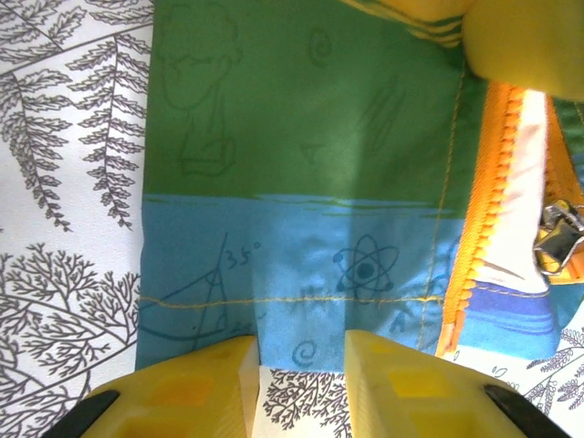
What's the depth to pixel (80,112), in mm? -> 81 mm
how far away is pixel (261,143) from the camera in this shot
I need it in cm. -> 8.7 cm
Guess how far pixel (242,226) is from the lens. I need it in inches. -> 3.5 in
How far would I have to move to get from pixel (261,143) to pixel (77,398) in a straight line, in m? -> 0.072 m
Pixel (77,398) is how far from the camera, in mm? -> 80 mm
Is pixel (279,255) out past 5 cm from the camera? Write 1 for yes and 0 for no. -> 1
